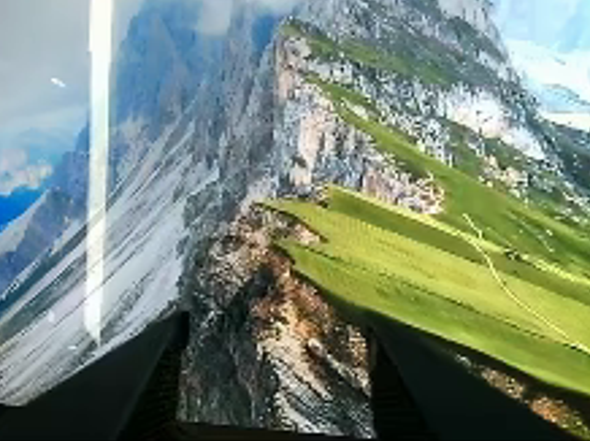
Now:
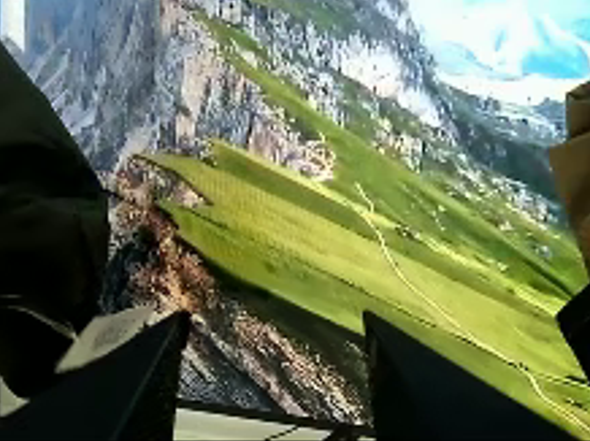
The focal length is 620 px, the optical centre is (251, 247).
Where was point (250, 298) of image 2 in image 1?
[363, 321]
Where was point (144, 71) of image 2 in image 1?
[264, 131]
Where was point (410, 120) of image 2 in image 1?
[515, 155]
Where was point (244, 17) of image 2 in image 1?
[355, 78]
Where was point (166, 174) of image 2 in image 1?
[284, 217]
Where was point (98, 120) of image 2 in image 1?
[222, 176]
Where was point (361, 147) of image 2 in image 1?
[469, 183]
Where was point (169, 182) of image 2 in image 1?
[286, 224]
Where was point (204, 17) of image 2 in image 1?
[317, 81]
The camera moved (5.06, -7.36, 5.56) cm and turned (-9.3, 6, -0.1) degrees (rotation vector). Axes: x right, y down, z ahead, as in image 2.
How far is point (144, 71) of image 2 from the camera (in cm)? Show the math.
Match in image 1: (264, 131)
Lens distortion: small
Without the rotation = (264, 131) rotated by (9.3, -6, 0.1) degrees = (198, 22)
Parallax in x = 198 - 144 = 54 px
Pixels from centre = 198 - 251 = -53 px
Depth = (focal length * move right - pixels from centre * move ahead) / parallax = (620 * 5.06 - (-53) * 5.56) / 54 = (3137.2 - (-294.68)) / 54 = 3431.88 / 54 = 63.6 cm
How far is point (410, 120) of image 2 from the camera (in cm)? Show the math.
Match in image 1: (515, 155)
Lens distortion: small
Without the rotation = (515, 155) rotated by (9.3, -6, 0.1) degrees = (450, 55)
Parallax in y = 55 - 120 = -65 px
Pixels from centre = 55 - 247 = -192 px
Depth = (focal length * move down - pixels from centre * move ahead) / parallax = (620 * (-7.36) - (-192) * 5.56) / (-65) = (-4563.2 - (-1067.52)) / (-65) = -3495.68 / (-65) = 53.8 cm
